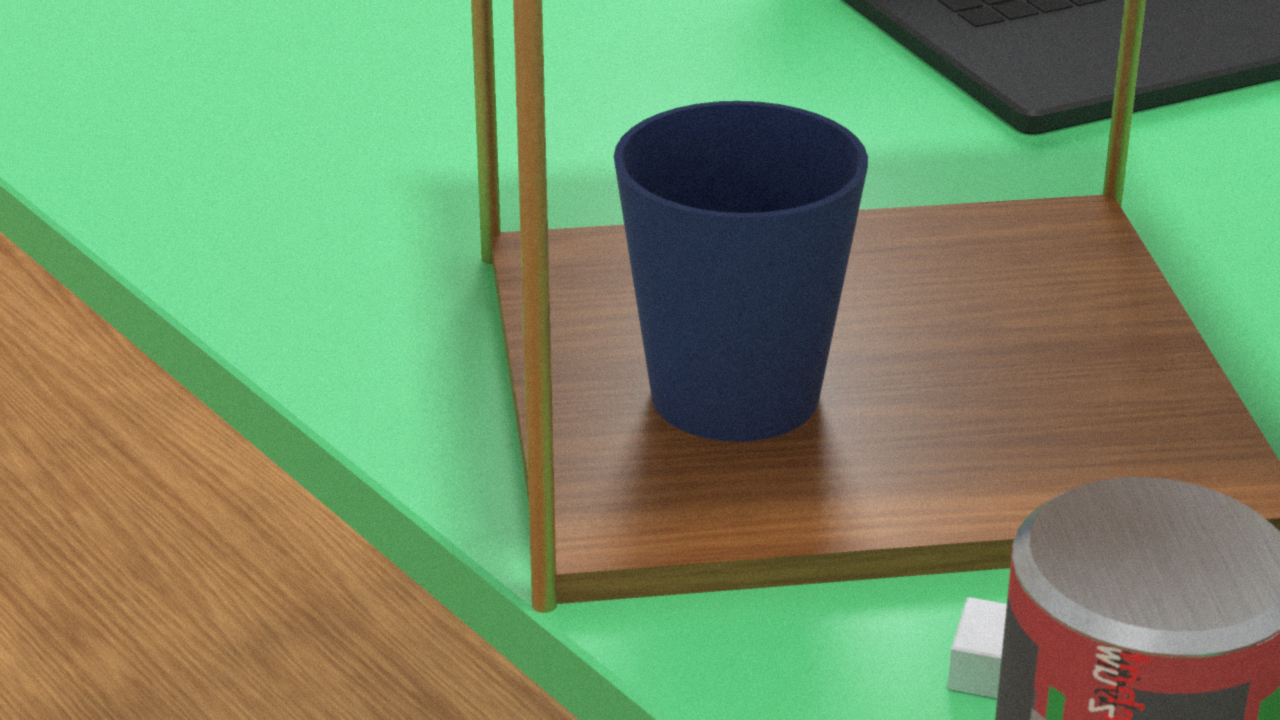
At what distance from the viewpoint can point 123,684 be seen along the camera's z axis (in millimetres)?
1931

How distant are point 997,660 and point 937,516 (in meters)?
0.079

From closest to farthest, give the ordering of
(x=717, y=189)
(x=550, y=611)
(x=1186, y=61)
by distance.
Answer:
(x=550, y=611) → (x=717, y=189) → (x=1186, y=61)

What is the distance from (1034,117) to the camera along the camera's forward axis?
105.1 centimetres

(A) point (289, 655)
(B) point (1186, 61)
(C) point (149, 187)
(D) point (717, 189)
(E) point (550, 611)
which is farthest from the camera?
(A) point (289, 655)

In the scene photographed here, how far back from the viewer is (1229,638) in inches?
23.10

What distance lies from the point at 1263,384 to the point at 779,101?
0.290 m

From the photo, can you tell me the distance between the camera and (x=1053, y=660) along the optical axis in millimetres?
603

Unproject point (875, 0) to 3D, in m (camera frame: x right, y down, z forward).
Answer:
(0.113, -0.172, 1.152)

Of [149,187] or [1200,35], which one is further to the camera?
[1200,35]

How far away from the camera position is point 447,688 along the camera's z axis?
192.6 centimetres

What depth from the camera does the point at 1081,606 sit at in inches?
23.39

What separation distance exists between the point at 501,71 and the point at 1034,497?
1.340 feet

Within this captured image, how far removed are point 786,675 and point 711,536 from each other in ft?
0.202

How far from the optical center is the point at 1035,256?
37.07 inches

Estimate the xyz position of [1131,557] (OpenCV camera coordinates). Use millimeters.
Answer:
(125, 50, 611)

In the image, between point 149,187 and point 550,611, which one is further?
point 149,187

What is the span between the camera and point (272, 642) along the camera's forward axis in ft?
6.484

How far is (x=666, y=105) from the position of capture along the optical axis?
42.64 inches

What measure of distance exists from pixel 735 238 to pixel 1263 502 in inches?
7.81

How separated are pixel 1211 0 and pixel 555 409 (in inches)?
18.46

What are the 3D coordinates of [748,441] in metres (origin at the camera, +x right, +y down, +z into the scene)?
(0.038, 0.028, 0.832)
